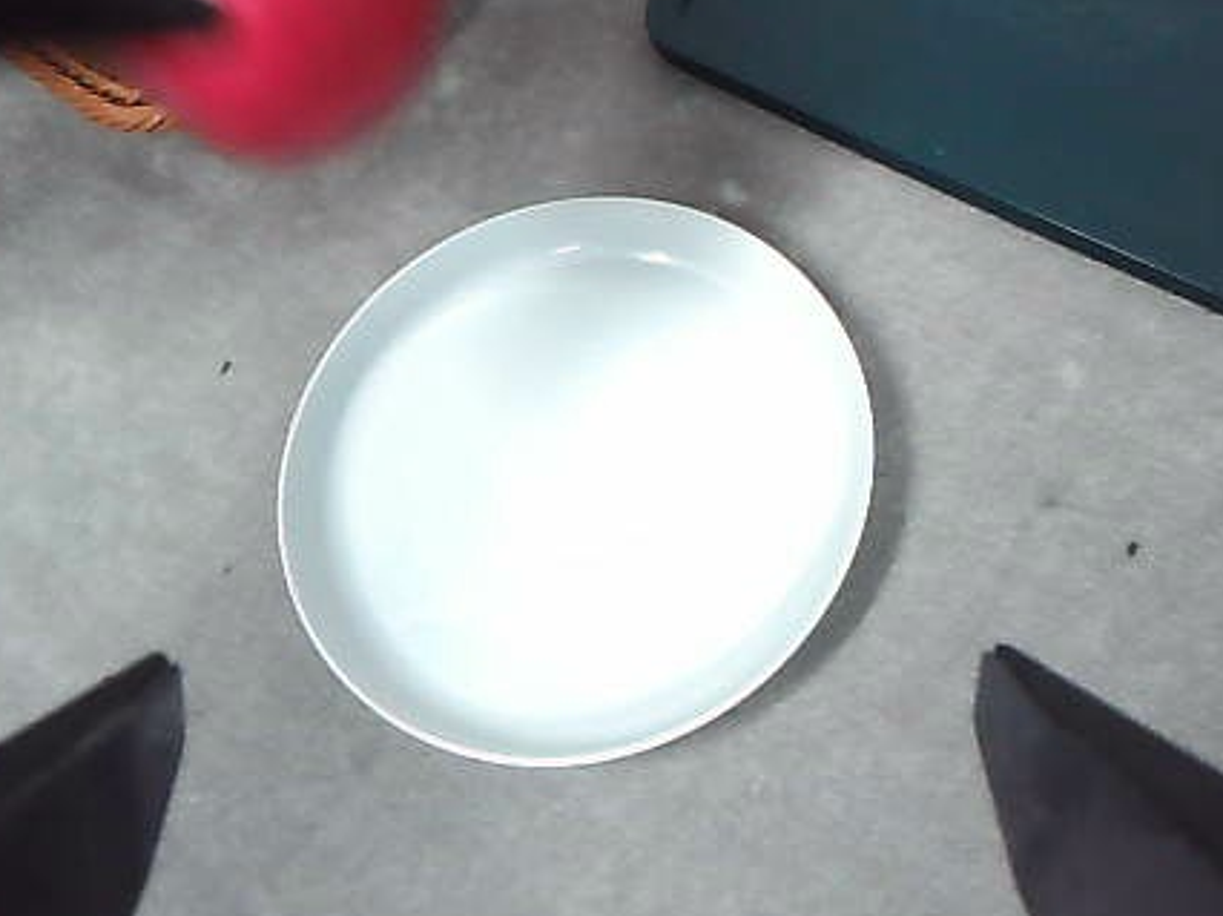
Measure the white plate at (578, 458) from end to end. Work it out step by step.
Physical size ≈ 18.5 cm
Endpoints: (360, 696), (790, 265)
Size in the image = sqrt((790 - 360)^2 + (696 - 265)^2) = 609 px
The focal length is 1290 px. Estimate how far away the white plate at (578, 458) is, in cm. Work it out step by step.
Distance from the camera = focal length * physical size / size in the image = 1290 * 18.5 / 609 = 39.2 cm
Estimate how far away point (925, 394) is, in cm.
39.4
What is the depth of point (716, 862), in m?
0.349
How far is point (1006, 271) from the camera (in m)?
0.405
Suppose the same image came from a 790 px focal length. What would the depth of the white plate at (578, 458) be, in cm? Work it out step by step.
Distance from the camera = focal length * physical size / size in the image = 790 * 18.5 / 609 = 24.0 cm
